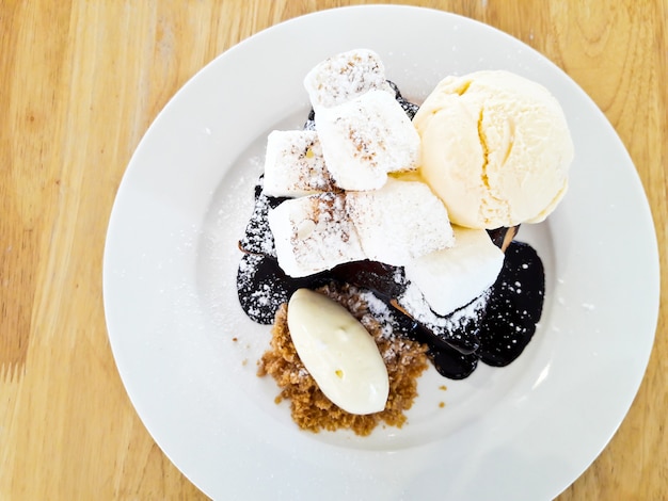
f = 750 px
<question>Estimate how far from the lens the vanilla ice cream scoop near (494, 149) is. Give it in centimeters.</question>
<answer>27.9 centimeters</answer>
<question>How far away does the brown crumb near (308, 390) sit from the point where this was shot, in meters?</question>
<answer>0.352 meters</answer>
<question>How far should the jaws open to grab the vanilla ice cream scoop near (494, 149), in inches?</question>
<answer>2.5 inches</answer>
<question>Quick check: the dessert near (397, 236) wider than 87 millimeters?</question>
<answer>Yes</answer>
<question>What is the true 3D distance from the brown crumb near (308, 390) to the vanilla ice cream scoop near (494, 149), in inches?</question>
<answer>5.7 inches</answer>
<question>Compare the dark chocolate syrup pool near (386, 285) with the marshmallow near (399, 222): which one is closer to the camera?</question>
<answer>The marshmallow</answer>
